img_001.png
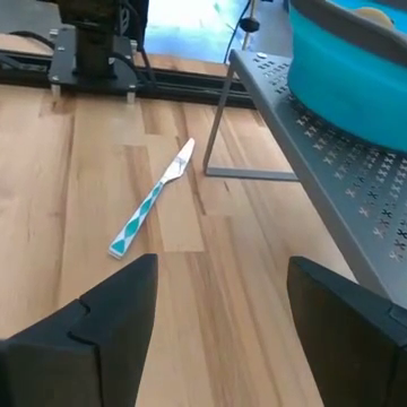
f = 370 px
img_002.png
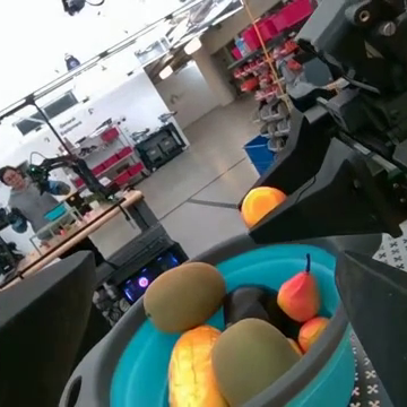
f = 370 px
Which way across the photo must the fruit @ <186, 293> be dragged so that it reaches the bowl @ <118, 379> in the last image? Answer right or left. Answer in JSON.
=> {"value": "left"}
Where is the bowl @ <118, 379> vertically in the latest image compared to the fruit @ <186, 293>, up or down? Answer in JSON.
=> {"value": "down"}
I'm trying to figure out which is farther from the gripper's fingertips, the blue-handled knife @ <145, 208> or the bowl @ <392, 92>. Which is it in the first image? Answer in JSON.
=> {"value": "blue-handled knife"}
